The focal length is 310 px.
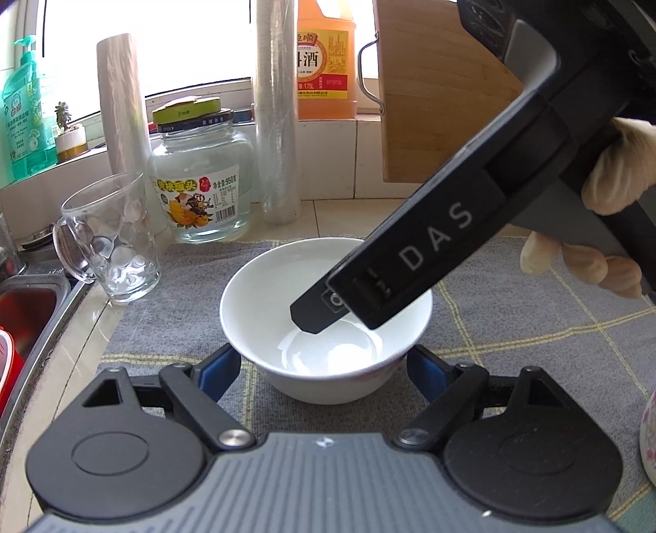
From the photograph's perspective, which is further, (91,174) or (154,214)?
(91,174)

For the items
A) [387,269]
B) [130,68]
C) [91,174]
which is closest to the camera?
[387,269]

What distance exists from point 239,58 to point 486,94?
1.274 ft

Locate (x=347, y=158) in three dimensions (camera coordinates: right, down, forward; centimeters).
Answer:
(3.0, -15.2, 38.0)

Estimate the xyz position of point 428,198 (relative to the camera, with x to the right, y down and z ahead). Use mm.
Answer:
(24, -18, 66)

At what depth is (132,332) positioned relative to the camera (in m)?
0.202

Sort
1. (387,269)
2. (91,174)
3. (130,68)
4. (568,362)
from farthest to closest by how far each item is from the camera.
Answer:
(91,174)
(130,68)
(568,362)
(387,269)

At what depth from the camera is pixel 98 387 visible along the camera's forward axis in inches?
2.84

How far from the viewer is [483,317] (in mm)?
221

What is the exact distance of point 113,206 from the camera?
188 mm

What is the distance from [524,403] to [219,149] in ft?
0.987

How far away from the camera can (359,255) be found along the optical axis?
76 millimetres

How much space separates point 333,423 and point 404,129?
0.285 m

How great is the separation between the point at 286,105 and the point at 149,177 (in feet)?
0.529

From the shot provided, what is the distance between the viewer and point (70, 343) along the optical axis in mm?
189

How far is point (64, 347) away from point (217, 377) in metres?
0.190

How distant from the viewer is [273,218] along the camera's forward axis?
34.6cm

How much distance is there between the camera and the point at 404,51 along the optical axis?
10.38 inches

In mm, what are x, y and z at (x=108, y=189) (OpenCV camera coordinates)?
(-200, -80, 225)

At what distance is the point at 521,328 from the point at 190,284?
282 mm

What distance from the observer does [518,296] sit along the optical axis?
23.7cm

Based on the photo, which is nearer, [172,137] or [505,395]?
[505,395]
